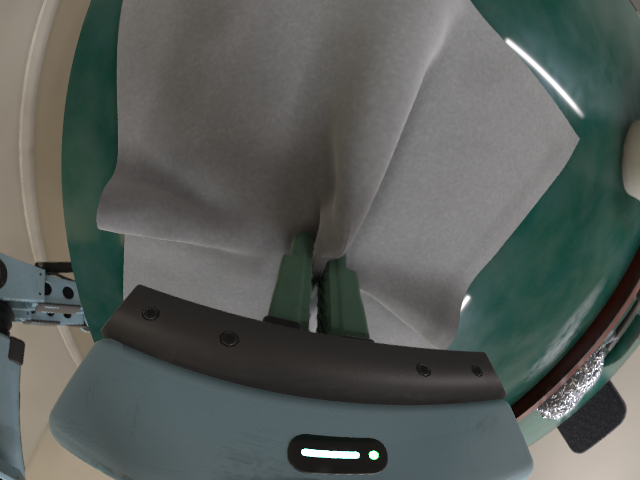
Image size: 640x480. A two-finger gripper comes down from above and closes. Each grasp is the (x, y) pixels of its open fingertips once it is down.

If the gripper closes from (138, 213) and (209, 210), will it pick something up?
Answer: No

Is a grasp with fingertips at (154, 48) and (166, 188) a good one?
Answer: No

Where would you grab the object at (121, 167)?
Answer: [[168, 245], [185, 182]]

